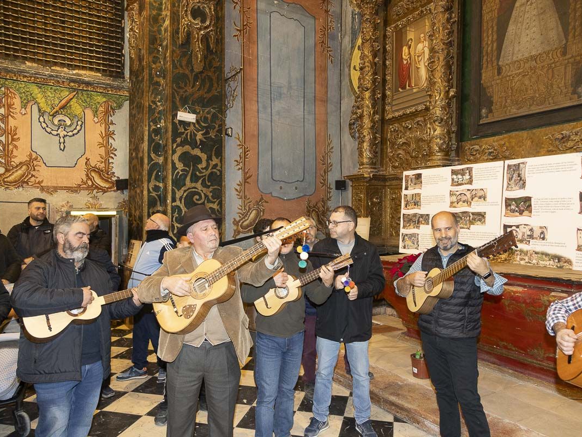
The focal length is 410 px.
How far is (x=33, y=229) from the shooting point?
556cm

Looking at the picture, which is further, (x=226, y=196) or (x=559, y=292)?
(x=226, y=196)

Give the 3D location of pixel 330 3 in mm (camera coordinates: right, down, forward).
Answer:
(788, -4252, 8203)

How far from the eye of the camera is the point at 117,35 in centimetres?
753

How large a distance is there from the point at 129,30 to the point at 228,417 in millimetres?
7031

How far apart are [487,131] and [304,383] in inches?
168

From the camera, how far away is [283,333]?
3.01m

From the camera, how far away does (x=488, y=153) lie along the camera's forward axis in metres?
5.85

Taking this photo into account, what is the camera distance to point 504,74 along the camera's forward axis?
223 inches

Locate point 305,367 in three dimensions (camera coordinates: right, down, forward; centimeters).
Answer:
(16, 161, 448)

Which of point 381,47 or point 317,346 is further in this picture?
point 381,47

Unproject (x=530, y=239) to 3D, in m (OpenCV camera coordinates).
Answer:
(2.74, 0.24, 4.77)

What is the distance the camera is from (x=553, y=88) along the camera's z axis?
504 centimetres

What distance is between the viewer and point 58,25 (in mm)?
7036

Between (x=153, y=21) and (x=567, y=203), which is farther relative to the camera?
(x=153, y=21)

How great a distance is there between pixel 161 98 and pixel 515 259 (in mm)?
5421

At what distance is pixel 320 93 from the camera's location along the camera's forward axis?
8.11 m

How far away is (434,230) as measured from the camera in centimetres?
314

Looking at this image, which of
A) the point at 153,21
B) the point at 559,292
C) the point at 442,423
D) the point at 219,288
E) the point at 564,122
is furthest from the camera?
the point at 153,21

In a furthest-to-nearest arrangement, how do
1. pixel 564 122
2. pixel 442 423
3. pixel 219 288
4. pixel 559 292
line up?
1. pixel 564 122
2. pixel 559 292
3. pixel 442 423
4. pixel 219 288

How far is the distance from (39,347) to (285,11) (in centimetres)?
708

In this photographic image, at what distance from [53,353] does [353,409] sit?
2.69 meters

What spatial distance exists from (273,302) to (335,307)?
61 cm
